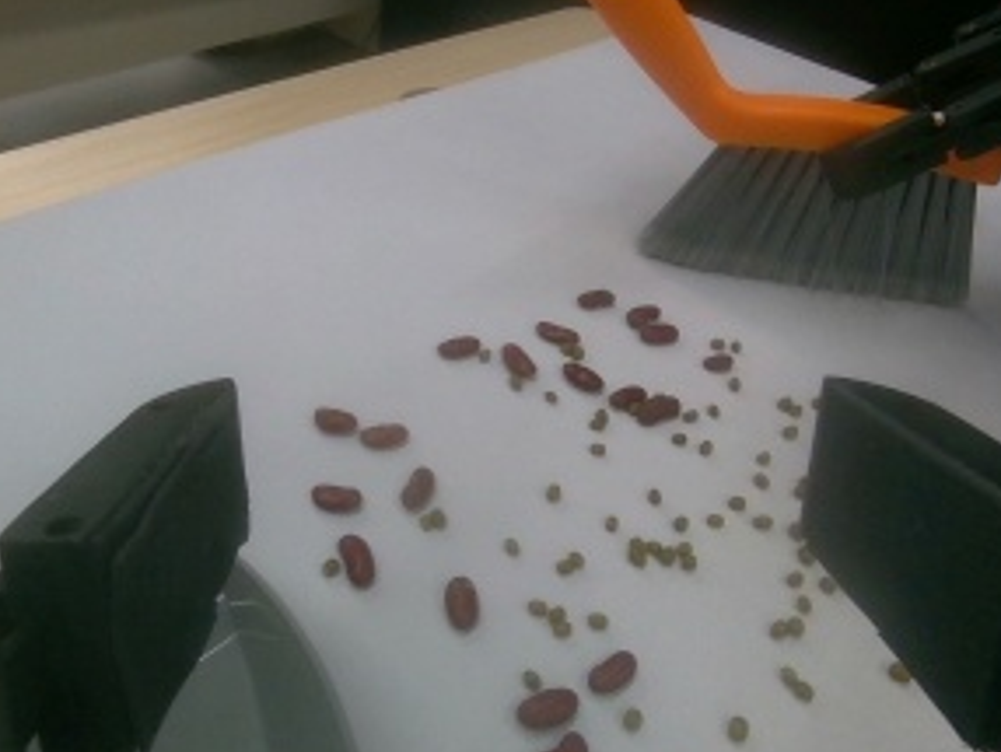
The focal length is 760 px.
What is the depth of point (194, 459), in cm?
8.0
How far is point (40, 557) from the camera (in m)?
0.062
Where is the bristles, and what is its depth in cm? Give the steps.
Pixel: (820, 225)
Edges: (671, 201), (972, 246)
Size in pixels = √((972 - 671)² + (246 - 201)²) = 304 px
True size ≈ 14.2 cm
Distance from the camera = focal length × true size / size in pixels = 760 × 14.2 / 304 = 35.5 cm
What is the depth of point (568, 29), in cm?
60.4
